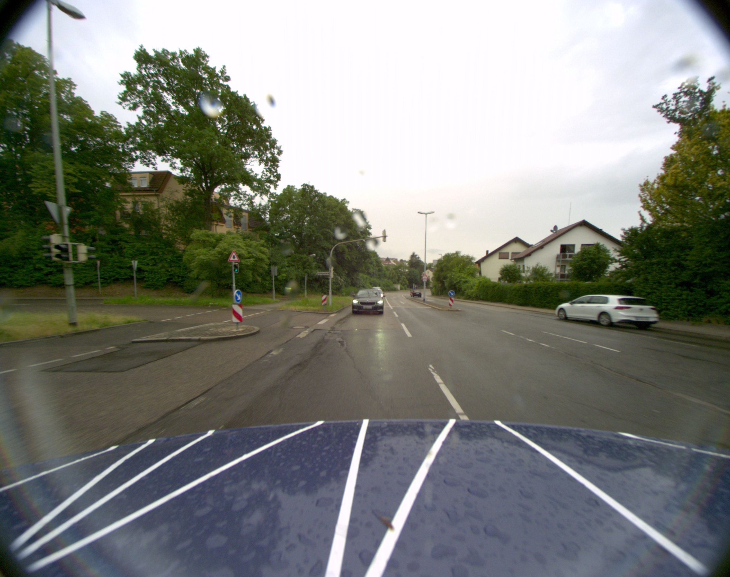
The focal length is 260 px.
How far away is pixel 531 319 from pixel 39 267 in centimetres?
3400

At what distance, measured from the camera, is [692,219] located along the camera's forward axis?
12.0 metres

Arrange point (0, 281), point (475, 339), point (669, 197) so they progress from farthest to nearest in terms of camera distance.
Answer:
point (0, 281) → point (669, 197) → point (475, 339)

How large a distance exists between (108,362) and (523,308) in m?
25.3

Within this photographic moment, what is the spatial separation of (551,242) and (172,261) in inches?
1937

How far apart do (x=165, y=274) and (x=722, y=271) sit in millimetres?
36823

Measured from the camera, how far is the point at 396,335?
880cm

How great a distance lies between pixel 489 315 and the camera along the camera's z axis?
15997mm

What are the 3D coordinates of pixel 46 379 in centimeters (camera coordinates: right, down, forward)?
(-587, 162, 470)

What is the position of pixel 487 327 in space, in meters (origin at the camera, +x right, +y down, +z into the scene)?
(5.05, 1.49, 10.70)

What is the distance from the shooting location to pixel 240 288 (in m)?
29.1

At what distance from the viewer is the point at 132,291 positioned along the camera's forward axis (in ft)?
74.9

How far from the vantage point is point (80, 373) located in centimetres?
500

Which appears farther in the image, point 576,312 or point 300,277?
point 300,277

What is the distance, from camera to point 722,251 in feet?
36.8

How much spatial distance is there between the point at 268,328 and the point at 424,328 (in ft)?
20.4

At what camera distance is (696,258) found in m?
11.5

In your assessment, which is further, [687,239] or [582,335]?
[687,239]

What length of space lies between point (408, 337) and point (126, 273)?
2664cm

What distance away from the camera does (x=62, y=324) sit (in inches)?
351

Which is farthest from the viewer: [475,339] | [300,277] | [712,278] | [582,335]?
[300,277]

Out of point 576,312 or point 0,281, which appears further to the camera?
point 0,281

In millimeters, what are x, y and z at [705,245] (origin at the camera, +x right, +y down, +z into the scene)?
(14845, -2019, 11217)
